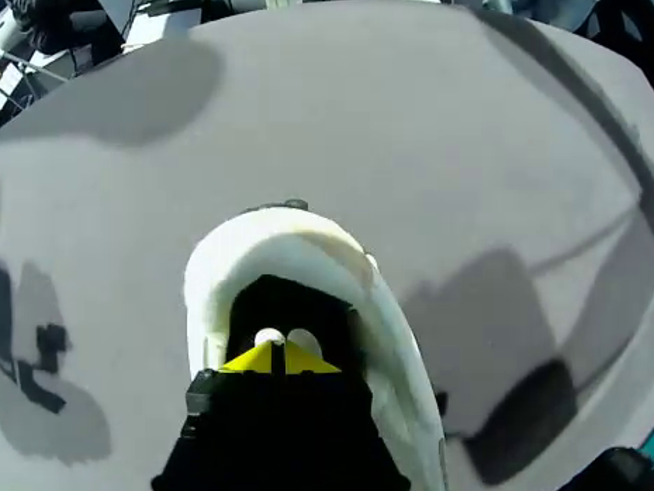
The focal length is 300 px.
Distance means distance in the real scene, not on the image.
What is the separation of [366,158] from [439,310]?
0.11m

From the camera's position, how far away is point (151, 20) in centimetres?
51.0

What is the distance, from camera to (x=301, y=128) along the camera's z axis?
0.652 ft

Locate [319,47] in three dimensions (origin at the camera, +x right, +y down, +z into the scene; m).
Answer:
(-0.001, -0.171, 0.217)

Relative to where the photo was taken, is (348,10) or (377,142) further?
(348,10)

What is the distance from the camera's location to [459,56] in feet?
0.72

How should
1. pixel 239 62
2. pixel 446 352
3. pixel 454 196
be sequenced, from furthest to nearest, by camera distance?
1. pixel 239 62
2. pixel 454 196
3. pixel 446 352

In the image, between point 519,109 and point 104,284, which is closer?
point 104,284

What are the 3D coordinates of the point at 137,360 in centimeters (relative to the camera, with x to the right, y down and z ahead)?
(-12.8, 8.2, 16.4)

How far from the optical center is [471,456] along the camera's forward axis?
154 millimetres

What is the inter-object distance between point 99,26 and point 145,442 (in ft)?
4.37

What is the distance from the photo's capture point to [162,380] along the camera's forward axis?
0.16 m

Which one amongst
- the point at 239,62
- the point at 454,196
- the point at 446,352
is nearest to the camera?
the point at 446,352

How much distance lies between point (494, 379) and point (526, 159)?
170mm

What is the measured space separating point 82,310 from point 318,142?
0.22 m

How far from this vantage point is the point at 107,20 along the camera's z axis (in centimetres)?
63.9

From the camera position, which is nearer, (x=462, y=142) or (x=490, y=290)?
(x=490, y=290)

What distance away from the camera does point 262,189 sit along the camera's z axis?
0.620 feet

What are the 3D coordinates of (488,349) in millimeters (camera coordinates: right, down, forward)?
(110, 70, 171)

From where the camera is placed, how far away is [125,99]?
0.674 ft

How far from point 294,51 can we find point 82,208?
0.23m

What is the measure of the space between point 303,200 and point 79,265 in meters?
0.18

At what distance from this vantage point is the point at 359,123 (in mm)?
200
